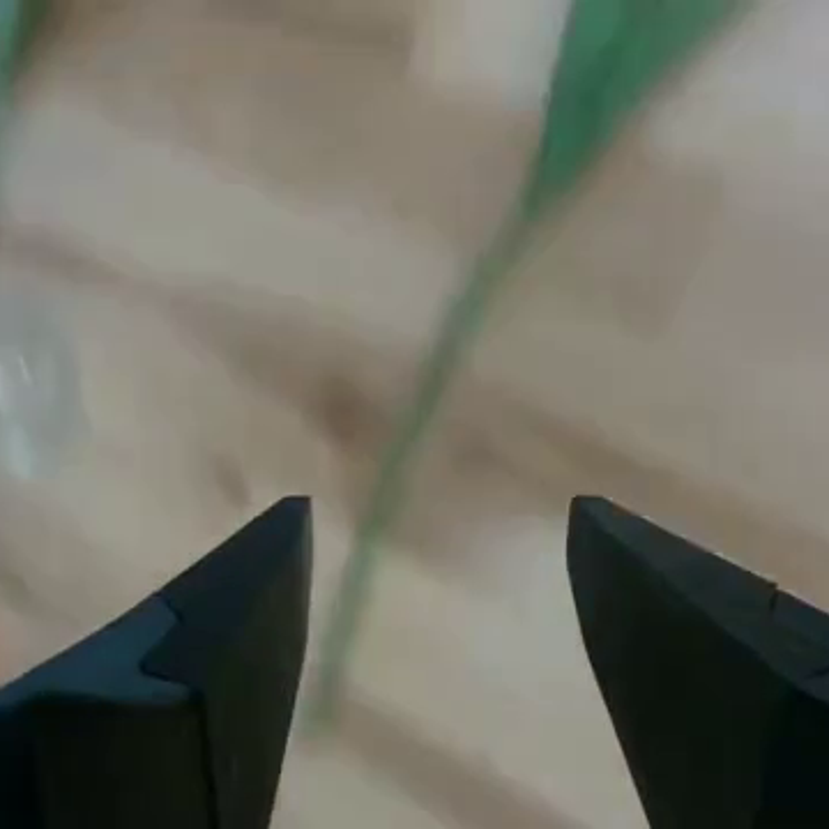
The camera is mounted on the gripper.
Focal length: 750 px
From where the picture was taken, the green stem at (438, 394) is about 218 millimetres away.
